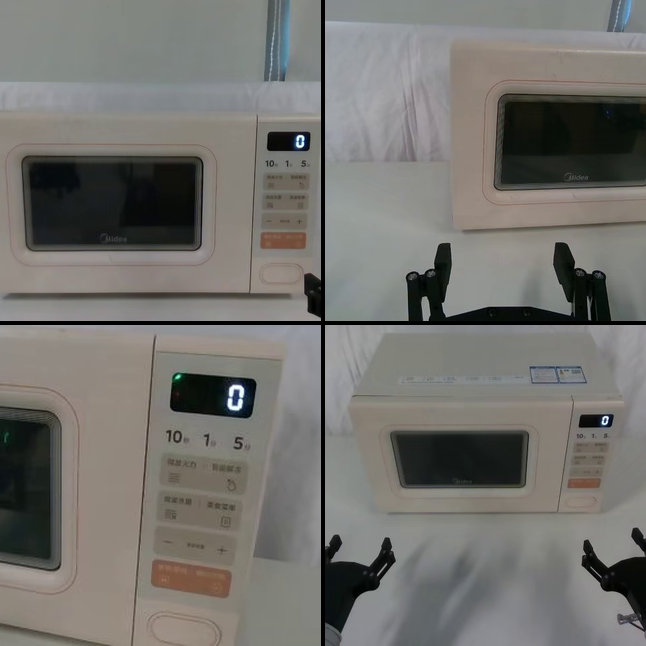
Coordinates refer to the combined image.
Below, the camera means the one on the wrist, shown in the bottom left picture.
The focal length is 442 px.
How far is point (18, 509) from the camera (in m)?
0.348
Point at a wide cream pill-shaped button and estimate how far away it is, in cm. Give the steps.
Pixel: (184, 630)
Endpoints: (147, 624), (220, 637)
Span in the image = √((220 - 147)² + (637 - 624)²) = 74 px
True span ≈ 5.8 cm
Depth = focal length · true span / span in the image = 442 · 5.8 / 74 = 34.6 cm
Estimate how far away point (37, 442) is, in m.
0.322
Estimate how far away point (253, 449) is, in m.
0.286
